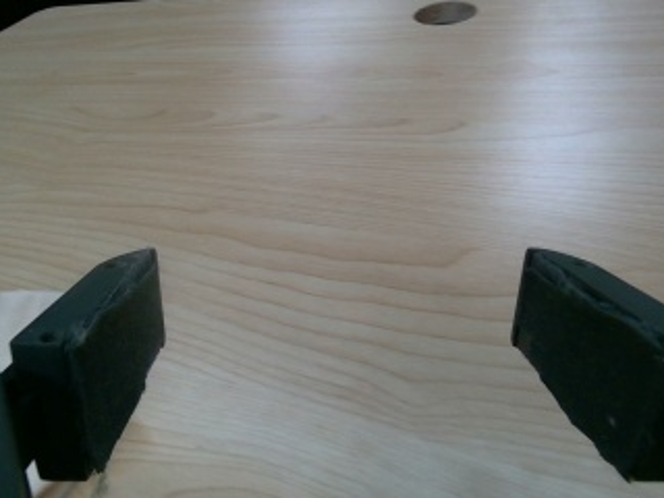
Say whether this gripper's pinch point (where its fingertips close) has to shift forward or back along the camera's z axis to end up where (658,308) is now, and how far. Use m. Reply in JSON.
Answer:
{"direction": "back", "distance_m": 0.041}

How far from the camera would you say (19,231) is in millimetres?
247

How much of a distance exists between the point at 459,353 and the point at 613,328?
0.095 m

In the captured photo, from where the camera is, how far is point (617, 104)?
251 mm

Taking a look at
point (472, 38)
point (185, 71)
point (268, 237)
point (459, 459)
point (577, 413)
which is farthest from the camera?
point (185, 71)

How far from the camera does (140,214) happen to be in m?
0.243

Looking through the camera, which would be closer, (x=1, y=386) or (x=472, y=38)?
(x=1, y=386)

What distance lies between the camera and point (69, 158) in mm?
297

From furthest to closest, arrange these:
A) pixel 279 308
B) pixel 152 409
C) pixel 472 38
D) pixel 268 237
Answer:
pixel 472 38
pixel 268 237
pixel 279 308
pixel 152 409

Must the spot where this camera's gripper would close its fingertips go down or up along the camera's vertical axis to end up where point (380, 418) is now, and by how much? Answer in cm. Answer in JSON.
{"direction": "down", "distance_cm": 4.9}

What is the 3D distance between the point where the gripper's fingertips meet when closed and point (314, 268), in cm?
8.7

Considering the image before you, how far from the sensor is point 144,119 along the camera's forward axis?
12.64 inches

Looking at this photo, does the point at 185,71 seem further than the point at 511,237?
Yes

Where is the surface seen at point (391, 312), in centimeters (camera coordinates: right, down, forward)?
(2.3, 2.5, 17.8)

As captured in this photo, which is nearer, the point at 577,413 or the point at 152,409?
the point at 577,413

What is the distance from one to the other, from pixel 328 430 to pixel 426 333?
5.0 cm

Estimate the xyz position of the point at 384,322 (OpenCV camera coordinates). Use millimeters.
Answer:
(20, 28, 175)

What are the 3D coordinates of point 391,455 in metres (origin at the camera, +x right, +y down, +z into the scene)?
(0.018, 0.064, 0.141)

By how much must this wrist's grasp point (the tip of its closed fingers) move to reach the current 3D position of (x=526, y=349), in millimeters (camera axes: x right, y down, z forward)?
(38, 14, -19)

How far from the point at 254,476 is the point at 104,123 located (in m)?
0.287

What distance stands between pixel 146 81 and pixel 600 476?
38.7 cm

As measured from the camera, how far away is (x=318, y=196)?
0.764 feet

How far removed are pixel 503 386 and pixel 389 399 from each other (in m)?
0.038

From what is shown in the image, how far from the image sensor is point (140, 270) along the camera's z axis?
0.277 feet

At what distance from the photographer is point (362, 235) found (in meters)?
0.209

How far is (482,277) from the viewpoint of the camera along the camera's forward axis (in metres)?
0.184

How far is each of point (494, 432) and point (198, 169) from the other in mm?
208
